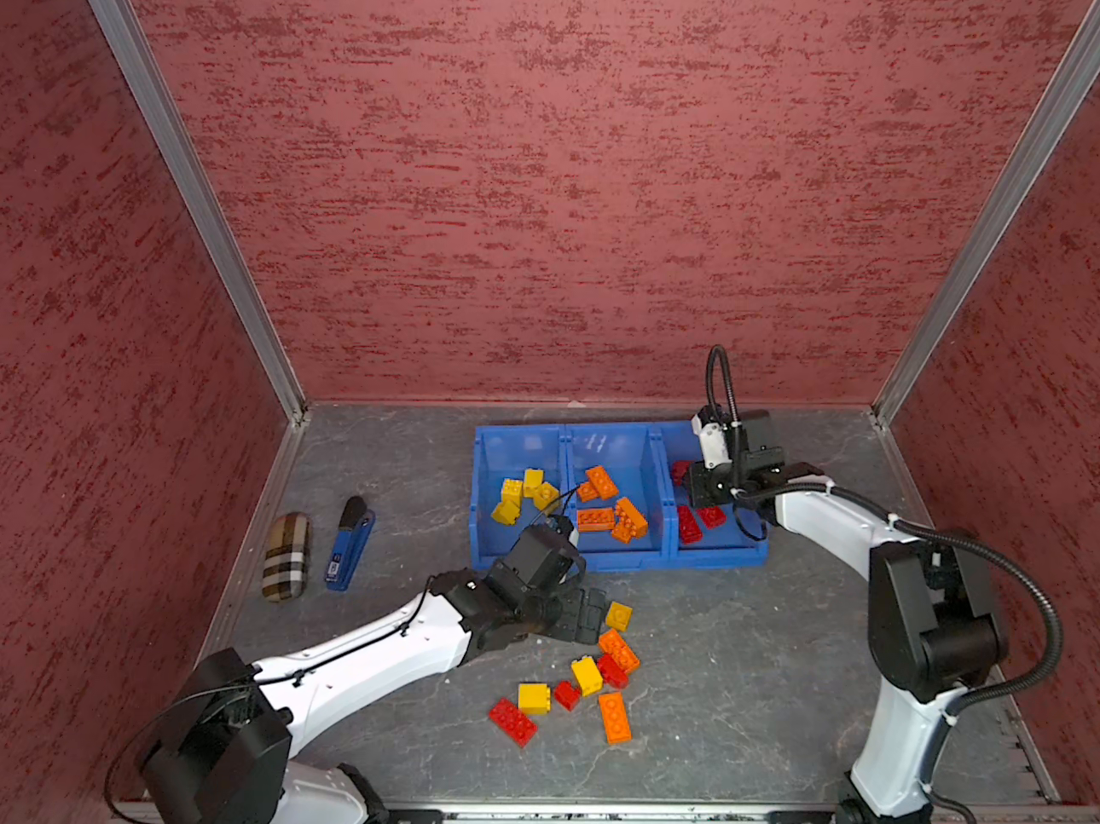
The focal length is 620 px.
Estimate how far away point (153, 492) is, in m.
0.85
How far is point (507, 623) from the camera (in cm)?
60.7
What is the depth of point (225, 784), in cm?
41.7
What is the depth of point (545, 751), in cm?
83.2
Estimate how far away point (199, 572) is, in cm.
96.9
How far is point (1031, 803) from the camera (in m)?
0.80
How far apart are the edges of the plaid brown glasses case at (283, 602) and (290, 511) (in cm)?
16.1
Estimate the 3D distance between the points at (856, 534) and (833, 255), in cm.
60.1
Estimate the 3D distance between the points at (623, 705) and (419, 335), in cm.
73.0
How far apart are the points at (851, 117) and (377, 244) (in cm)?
72.1
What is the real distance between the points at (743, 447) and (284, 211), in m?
0.78
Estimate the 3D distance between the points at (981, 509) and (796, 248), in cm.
51.5
